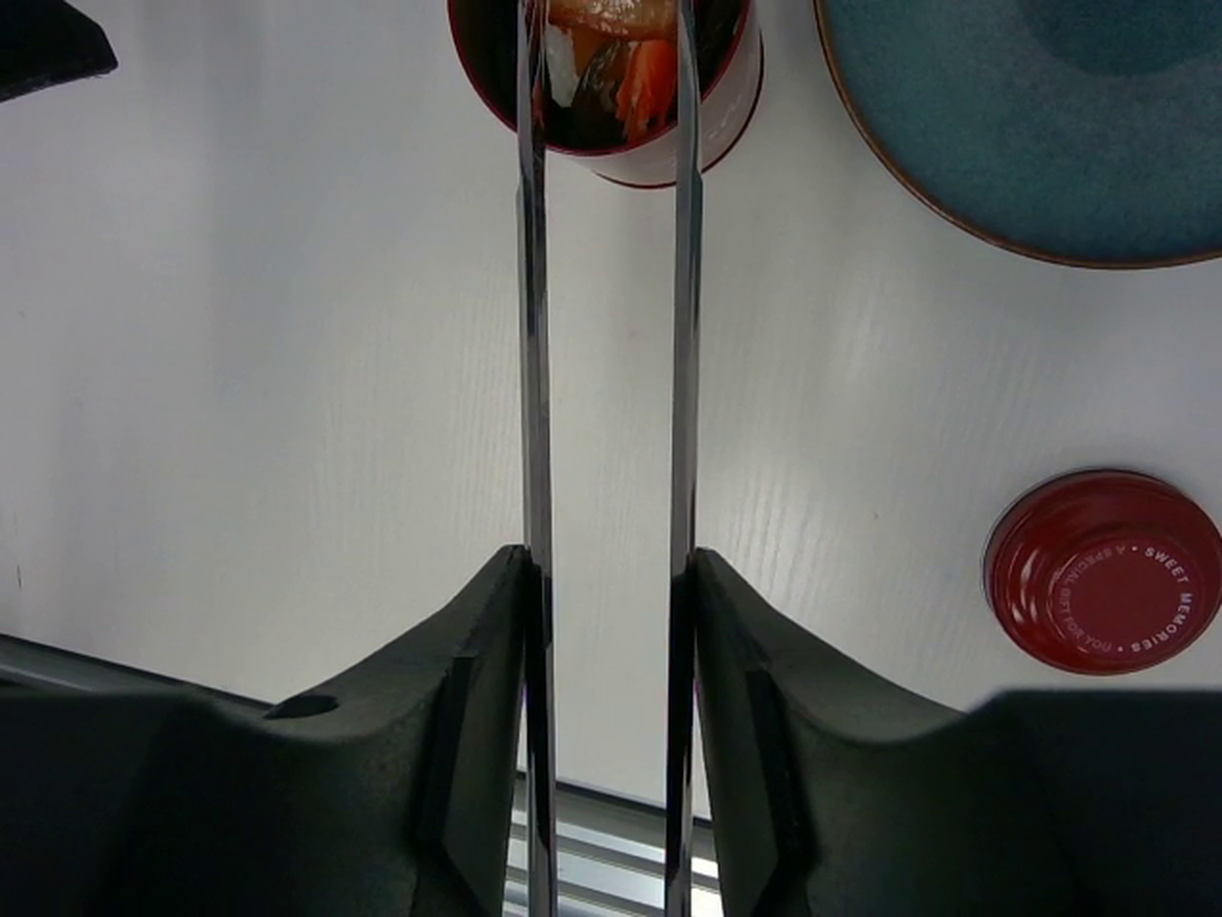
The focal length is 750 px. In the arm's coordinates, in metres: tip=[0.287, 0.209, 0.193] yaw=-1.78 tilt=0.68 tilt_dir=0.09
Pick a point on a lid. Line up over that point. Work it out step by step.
Lid: pixel (1104, 558)
Going straight down, the gripper lands at: (713, 417)
Offset right in the image ≈ 0.150 m
Offset up in the image ≈ -0.045 m
Image right, in the arm's axes = (cos(yaw), sin(yaw)) = (cos(-1.78), sin(-1.78)) = (-0.208, -0.978)
Image up, in the arm's axes = (-sin(yaw), cos(yaw)) = (0.978, -0.208)
Move = offset right × image right + offset up × image up = 0.150 × (-0.208, -0.978) + (-0.045) × (0.978, -0.208) = (-0.075, -0.137) m
New position = tip + move = (0.287, 0.209) + (-0.075, -0.137) = (0.212, 0.072) m
Length of the move = √((-0.075)² + (-0.137)²) = 0.156 m
Lined up before moving (within 0.02 m)? 0.156 ≥ 0.02, so no
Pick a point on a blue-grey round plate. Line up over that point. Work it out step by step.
Blue-grey round plate: pixel (1054, 125)
Going straight down, the gripper lands at: (713, 417)
Offset right in the image ≈ 0.118 m
Offset up in the image ≈ 0.109 m
Image right, in the arm's axes = (cos(yaw), sin(yaw)) = (cos(-1.78), sin(-1.78)) = (-0.208, -0.978)
Image up, in the arm's axes = (-sin(yaw), cos(yaw)) = (0.978, -0.208)
Move = offset right × image right + offset up × image up = 0.118 × (-0.208, -0.978) + 0.109 × (0.978, -0.208) = (0.082, -0.138) m
New position = tip + move = (0.287, 0.209) + (0.082, -0.138) = (0.369, 0.071) m
Length of the move = √(0.082² + (-0.138)²) = 0.161 m
Lined up before moving (within 0.02 m)? 0.161 ≥ 0.02, so no
